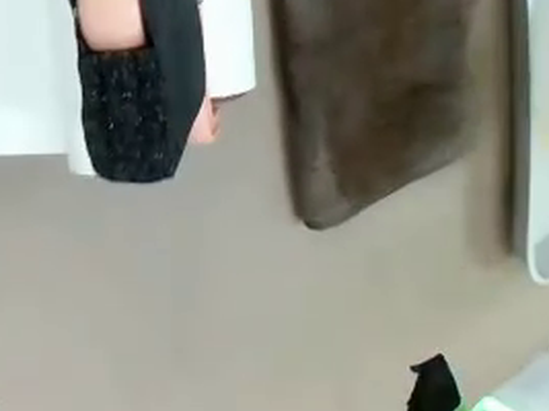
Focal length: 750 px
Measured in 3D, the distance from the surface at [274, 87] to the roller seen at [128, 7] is 23.5 centimetres.
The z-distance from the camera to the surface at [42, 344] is 34.0 centimetres.
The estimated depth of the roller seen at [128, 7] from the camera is 16.5 centimetres.
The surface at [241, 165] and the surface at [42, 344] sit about 13.8 centimetres from each other.
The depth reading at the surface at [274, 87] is 39.7 centimetres.
